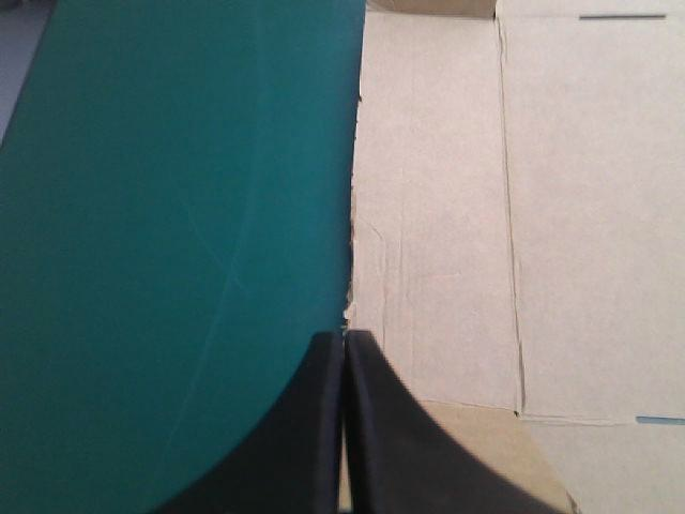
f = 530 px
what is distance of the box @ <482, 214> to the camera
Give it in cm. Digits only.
34.0

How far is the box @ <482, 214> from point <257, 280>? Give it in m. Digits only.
0.149

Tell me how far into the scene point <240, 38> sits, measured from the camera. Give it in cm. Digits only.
42.3

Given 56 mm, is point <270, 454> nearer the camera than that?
no

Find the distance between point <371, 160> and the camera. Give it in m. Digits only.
0.364

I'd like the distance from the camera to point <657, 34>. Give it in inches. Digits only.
15.5

